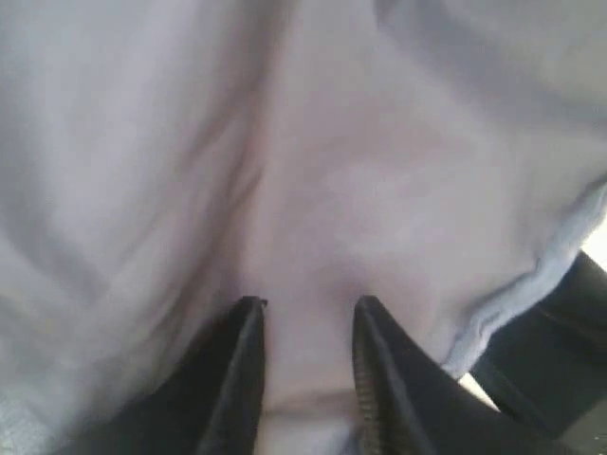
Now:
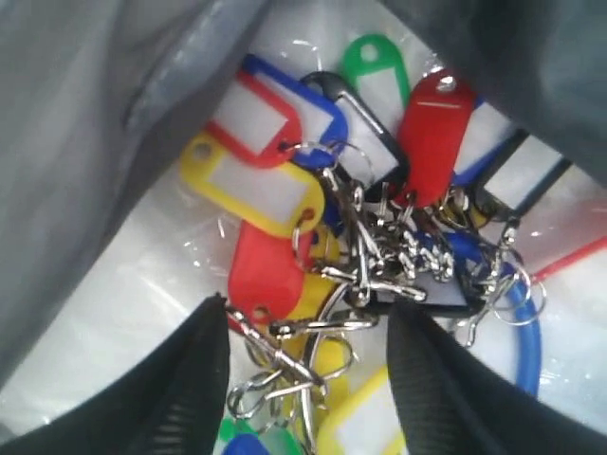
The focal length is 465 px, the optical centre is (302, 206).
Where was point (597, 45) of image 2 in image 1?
out of view
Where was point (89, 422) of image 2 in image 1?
on the gripper
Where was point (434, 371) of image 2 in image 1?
on the gripper
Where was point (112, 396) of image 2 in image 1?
on the gripper
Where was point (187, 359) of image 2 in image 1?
on the gripper
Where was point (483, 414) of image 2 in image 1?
on the gripper
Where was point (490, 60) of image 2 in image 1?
out of view
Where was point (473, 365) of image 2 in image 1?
on the gripper
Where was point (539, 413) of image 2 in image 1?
on the gripper
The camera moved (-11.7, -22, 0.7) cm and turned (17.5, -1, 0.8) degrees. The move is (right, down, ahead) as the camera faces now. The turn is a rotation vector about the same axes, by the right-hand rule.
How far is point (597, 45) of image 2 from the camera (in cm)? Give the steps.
In image 1: out of view, so can't triangulate
Estimated depth ~ 10.5 cm
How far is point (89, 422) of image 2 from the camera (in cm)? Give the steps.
In image 1: it moves with the camera, so can't triangulate
Estimated depth ~ 6.7 cm
